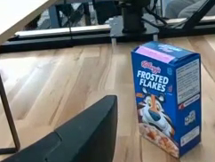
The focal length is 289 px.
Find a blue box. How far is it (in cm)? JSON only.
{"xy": [165, 97], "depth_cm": 31.9}
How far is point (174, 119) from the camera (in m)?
0.319
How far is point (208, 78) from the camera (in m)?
0.530
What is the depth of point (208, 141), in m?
0.369
